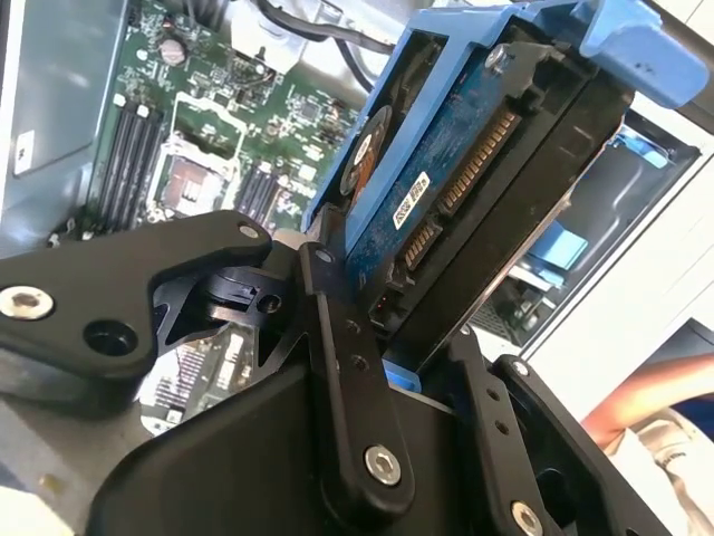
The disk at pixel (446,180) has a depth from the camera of 10 cm.
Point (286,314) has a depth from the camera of 11 cm.
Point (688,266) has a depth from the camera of 54 cm.
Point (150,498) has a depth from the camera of 5 cm.
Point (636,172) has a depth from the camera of 32 cm.
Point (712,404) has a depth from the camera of 103 cm.
